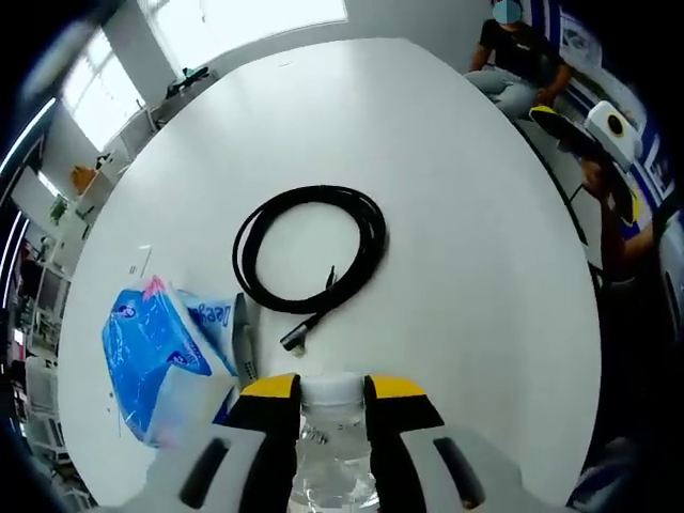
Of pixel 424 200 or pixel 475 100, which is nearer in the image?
pixel 424 200

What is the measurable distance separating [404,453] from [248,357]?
0.142 m

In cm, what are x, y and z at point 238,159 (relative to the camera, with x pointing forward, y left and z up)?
(29.5, 15.1, 17.4)

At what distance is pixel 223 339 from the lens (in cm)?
15.0

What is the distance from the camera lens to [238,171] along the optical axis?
11.01 inches

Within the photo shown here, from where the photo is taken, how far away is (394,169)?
0.742 ft

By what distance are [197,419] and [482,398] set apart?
209 millimetres

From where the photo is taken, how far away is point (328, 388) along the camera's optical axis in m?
0.100

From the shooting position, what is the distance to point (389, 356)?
0.153m

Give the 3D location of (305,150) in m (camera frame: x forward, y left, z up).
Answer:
(0.269, 0.043, 0.163)

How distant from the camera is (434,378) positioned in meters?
0.140

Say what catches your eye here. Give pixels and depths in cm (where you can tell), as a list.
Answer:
- coiled black cable (311, 251)
- blue tissue pack (160, 358): 10.2 cm
- clear water bottle (328, 429)

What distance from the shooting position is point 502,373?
128mm

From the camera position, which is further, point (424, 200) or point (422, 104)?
point (422, 104)

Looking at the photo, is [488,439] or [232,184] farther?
[232,184]

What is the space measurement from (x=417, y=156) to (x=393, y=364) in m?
0.224

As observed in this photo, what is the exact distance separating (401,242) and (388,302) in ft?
0.181

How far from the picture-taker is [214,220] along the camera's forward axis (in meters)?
0.246
